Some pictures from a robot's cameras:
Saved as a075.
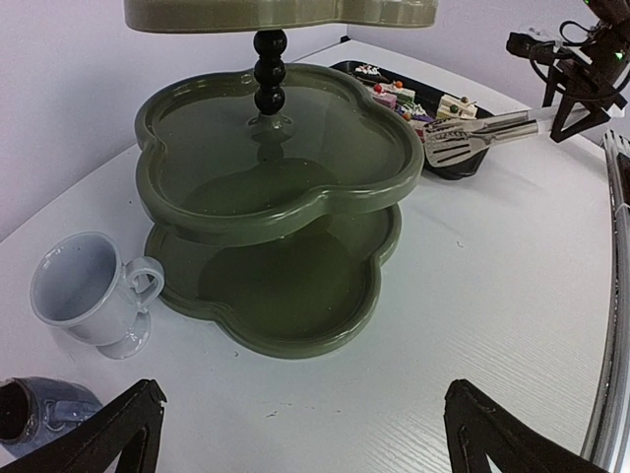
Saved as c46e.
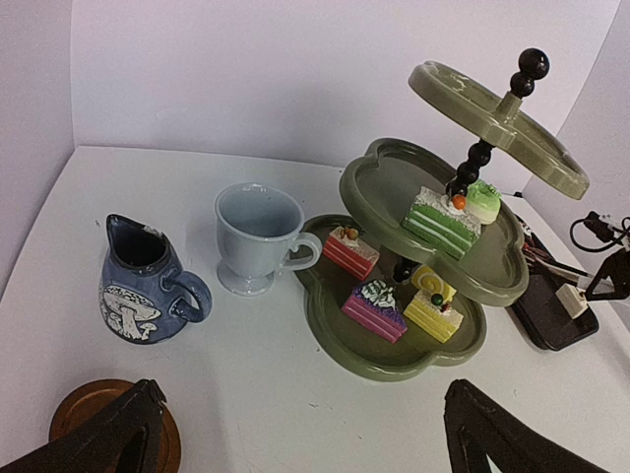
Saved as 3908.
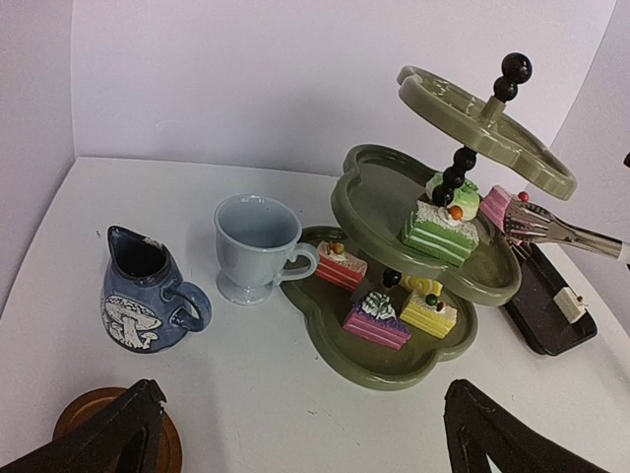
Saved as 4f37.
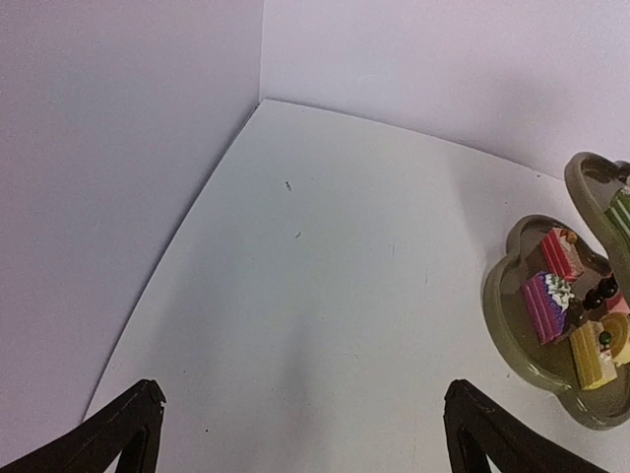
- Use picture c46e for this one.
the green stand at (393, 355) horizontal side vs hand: Right.
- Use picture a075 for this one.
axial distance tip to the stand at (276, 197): 13.6 centimeters.
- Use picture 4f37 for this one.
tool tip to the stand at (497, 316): 25.8 centimeters.
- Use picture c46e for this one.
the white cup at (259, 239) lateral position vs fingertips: Left by 4.0 centimeters.
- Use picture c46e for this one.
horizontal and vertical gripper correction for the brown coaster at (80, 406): Left by 18.1 centimeters; down by 12.7 centimeters.
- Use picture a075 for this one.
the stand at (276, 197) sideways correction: Left by 1.8 centimeters.
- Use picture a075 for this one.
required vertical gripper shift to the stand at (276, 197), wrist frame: Up by 1.7 centimeters.
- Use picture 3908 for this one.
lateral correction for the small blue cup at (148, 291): Left.
